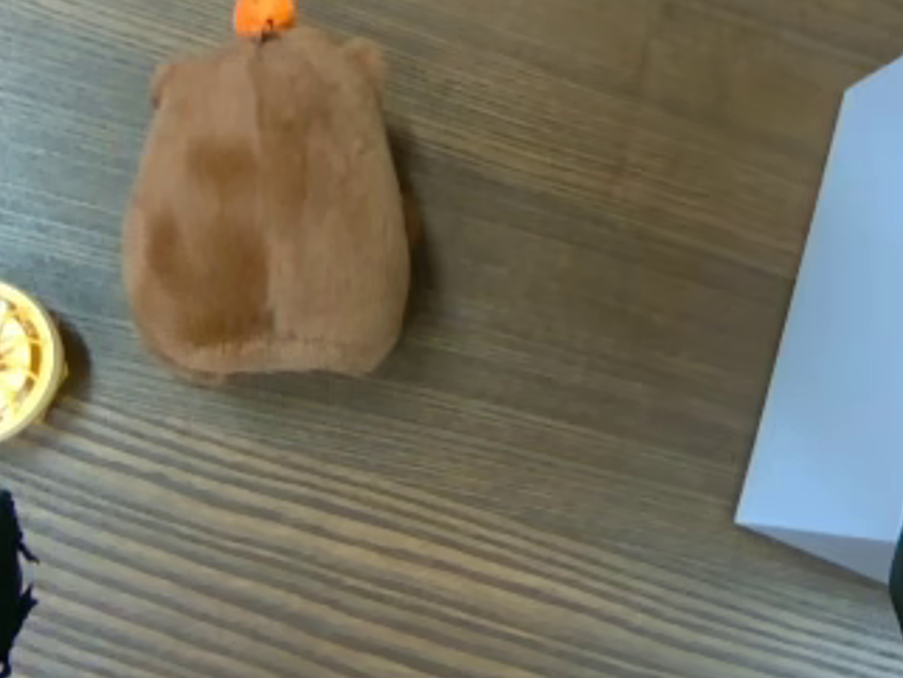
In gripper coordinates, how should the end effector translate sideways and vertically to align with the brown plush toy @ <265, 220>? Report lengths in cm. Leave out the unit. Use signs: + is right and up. (-5.3, -3.8)
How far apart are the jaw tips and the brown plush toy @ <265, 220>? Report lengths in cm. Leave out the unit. 16.4
